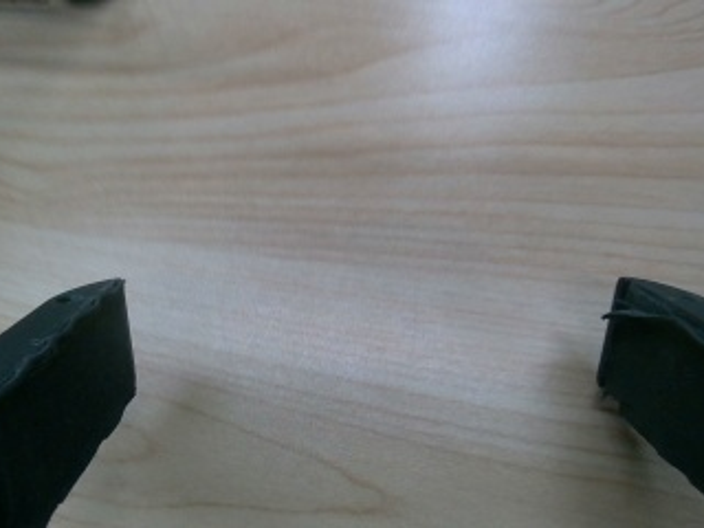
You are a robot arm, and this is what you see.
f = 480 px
How far away does pixel (x=353, y=62) sit from the point where this was shot in inches?
Answer:
roughly 5.9 in
How far away from the viewer does pixel (x=696, y=161) sit in inches?
Answer:
roughly 5.0 in
Camera distance of pixel (x=309, y=236) in inches?
Answer:
roughly 4.8 in
